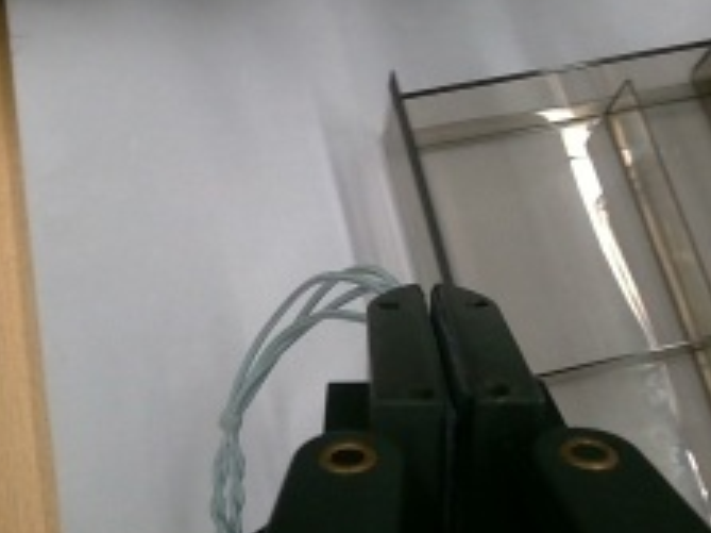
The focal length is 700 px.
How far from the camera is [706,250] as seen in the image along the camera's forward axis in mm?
192

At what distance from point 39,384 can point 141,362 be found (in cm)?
2.6

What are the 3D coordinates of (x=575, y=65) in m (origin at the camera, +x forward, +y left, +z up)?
(0.203, -0.064, 0.059)

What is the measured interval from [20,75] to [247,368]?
4.23 inches

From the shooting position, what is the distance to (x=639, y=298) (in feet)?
0.611

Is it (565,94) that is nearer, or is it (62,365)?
(62,365)

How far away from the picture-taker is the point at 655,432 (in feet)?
0.571

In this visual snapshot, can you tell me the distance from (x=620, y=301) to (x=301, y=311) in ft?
0.281

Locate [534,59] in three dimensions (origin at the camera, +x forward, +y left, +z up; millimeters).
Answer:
(210, -54, 62)

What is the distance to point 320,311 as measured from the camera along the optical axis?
177mm

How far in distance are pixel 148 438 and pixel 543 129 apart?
0.451 feet

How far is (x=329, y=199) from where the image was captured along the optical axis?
191 millimetres

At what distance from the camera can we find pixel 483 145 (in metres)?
0.199

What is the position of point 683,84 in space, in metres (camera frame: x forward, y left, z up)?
(0.210, -0.100, 0.055)

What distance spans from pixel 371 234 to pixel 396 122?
30mm

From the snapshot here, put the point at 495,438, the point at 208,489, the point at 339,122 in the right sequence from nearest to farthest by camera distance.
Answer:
the point at 495,438, the point at 208,489, the point at 339,122

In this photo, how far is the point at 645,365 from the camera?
0.180m

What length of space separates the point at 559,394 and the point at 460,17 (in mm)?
117

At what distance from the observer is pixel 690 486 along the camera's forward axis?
17.0 centimetres

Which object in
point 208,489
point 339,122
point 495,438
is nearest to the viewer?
point 495,438

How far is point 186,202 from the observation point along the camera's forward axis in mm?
188

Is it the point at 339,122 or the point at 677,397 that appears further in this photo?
the point at 339,122

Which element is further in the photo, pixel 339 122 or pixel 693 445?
pixel 339 122
